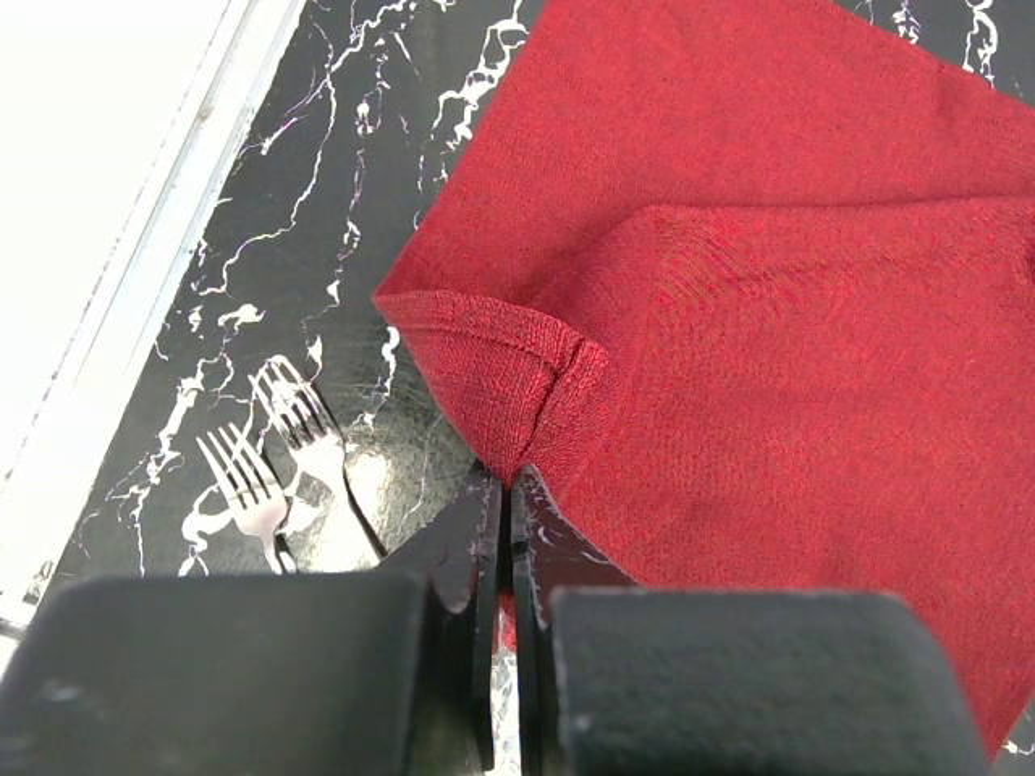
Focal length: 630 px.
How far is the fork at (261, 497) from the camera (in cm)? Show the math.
Real size ~ 2.8 cm
Opposite edges: (230, 512), (281, 488)
Apparent size = sqrt((281 - 230)**2 + (512 - 488)**2) = 56 px
Depth = focal length * real size / apparent size = 630 * 2.8 / 56 = 31.5 cm
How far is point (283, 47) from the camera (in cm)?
34.9
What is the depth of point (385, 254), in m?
0.34
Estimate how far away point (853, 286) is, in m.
0.36
